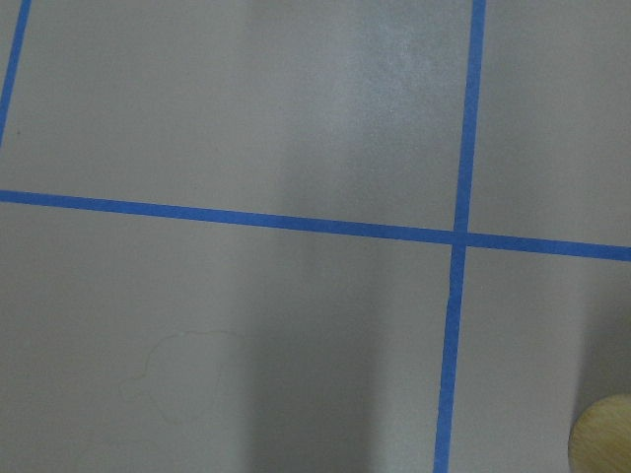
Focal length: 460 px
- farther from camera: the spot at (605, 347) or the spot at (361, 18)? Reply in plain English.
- The more distant is the spot at (361, 18).
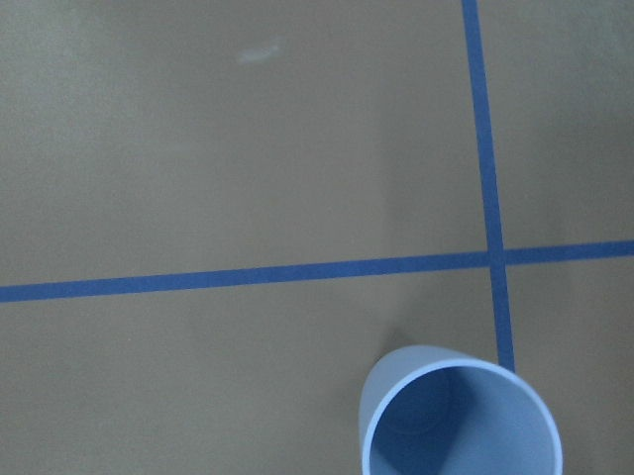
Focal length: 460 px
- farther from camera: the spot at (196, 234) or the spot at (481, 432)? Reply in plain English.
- The more distant is the spot at (196, 234).
